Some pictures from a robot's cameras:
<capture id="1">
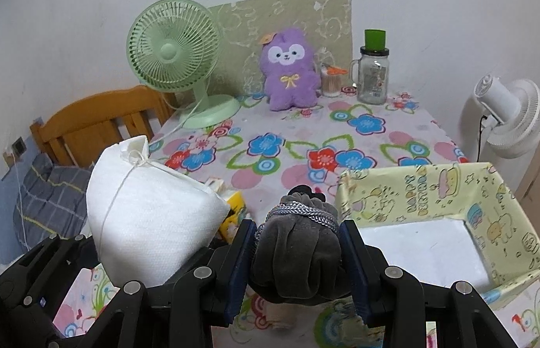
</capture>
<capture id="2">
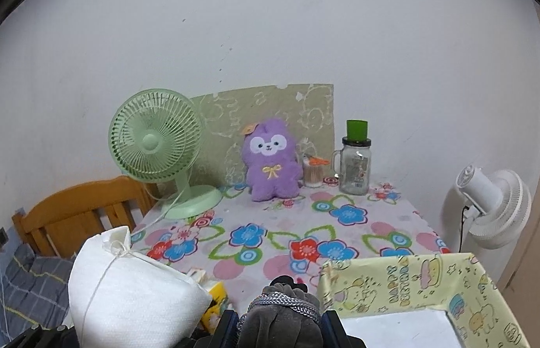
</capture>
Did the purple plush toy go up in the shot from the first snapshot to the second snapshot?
no
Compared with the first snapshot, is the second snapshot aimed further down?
no
